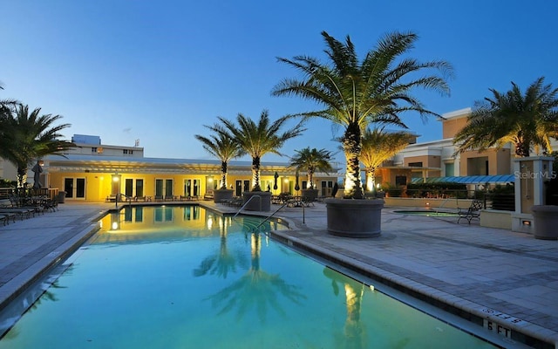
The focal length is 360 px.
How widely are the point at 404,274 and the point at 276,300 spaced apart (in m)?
2.24

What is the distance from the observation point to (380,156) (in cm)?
2583

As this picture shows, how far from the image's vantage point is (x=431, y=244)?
29.9 feet

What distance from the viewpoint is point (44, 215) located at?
1706 cm

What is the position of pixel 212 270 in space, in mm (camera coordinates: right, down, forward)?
(-1385, 1982, 7410)

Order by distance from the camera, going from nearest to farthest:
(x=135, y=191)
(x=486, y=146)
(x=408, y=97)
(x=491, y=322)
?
1. (x=491, y=322)
2. (x=408, y=97)
3. (x=486, y=146)
4. (x=135, y=191)

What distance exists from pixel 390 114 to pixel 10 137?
17954 mm

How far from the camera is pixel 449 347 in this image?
3.92m

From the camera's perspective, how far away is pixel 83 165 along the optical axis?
30.3 m

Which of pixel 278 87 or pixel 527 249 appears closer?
pixel 527 249

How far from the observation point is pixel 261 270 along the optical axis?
24.3 ft

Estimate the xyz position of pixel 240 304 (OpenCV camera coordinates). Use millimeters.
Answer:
(-587, 1971, 5398)

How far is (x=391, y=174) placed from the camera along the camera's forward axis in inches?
1403

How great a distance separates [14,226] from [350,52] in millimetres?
12660

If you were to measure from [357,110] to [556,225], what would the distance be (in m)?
6.31

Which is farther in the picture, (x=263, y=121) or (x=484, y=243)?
(x=263, y=121)

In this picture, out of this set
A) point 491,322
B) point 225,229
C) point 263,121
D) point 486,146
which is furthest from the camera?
point 263,121

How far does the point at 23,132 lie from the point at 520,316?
81.8ft

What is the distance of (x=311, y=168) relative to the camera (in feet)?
110

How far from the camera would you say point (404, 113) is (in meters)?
13.4

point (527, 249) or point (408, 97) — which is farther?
point (408, 97)

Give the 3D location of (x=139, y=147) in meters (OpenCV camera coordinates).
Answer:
(-21.72, -4.15, 55.75)

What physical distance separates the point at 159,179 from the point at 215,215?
15837 millimetres
